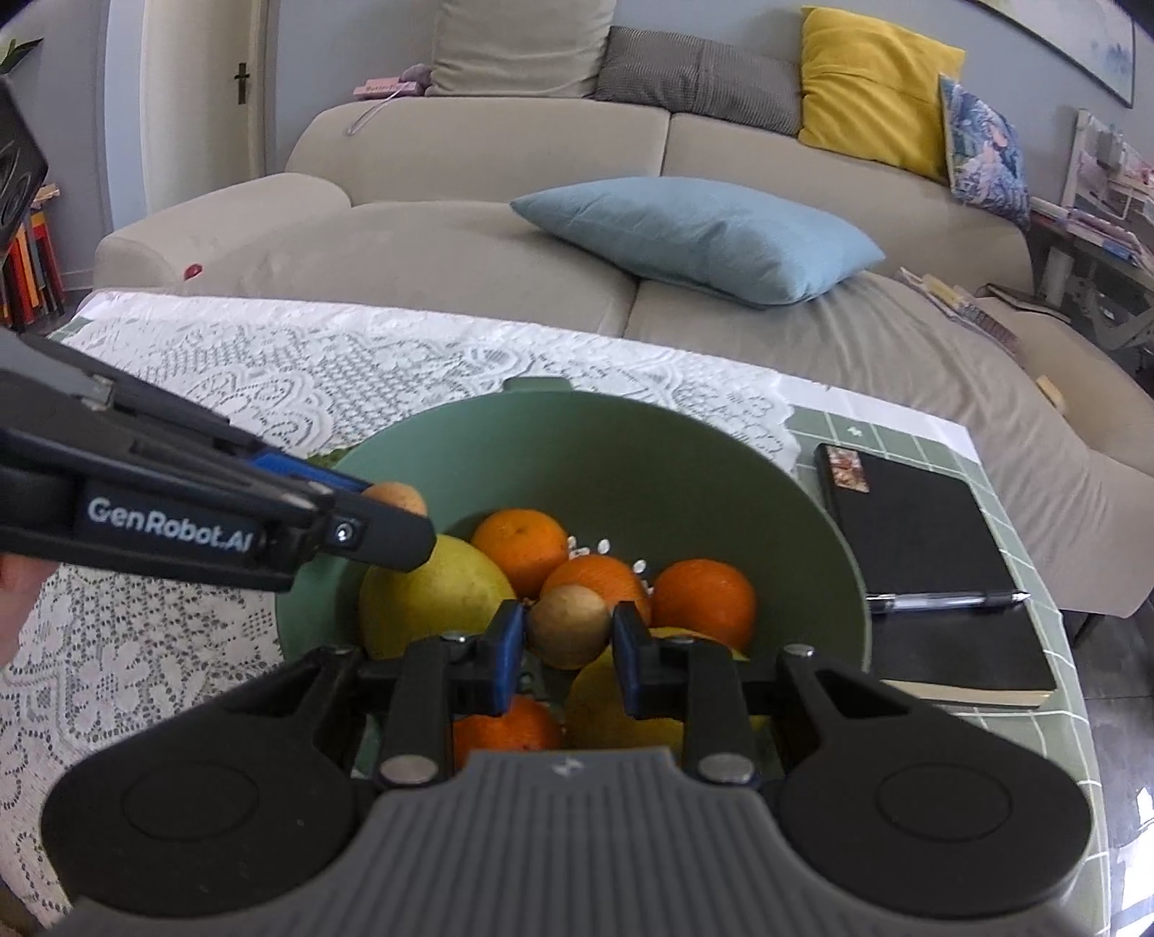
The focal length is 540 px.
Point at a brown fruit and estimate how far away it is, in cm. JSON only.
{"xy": [570, 623], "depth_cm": 13.4}
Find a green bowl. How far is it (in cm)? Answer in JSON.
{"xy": [647, 479], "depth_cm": 25.0}
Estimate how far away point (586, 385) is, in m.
0.429
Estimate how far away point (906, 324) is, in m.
0.643
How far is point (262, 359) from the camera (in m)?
0.432
